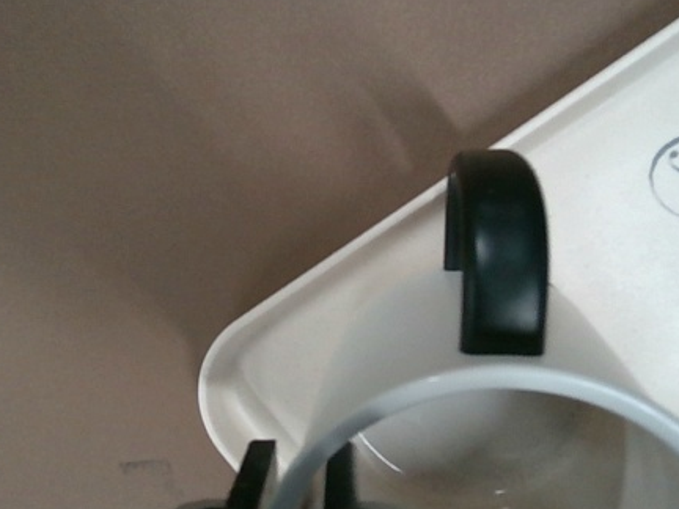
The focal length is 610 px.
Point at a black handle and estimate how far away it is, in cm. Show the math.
Pixel: (497, 230)
Endpoints: (496, 151), (496, 354)
Apparent size = 354 − 151 = 203 px
True size ≈ 3.9 cm
Distance from the camera = focal length × true size / apparent size = 610 × 3.9 / 203 = 11.7 cm
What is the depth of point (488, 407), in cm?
19.4
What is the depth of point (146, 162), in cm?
19.0
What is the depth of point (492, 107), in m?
0.174
